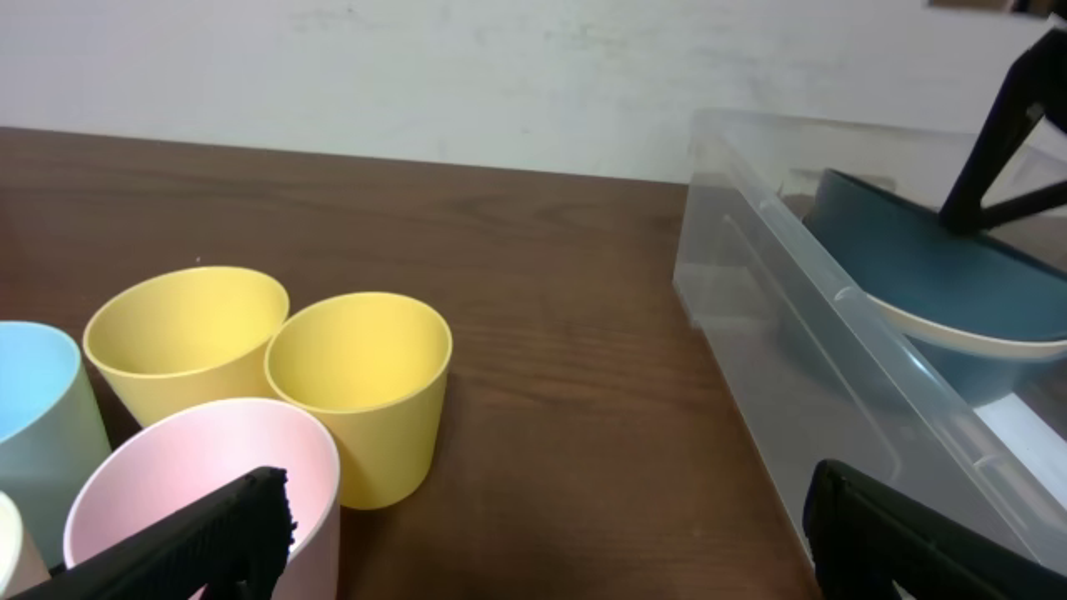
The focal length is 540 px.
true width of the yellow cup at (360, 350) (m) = 0.063
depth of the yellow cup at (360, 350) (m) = 0.274
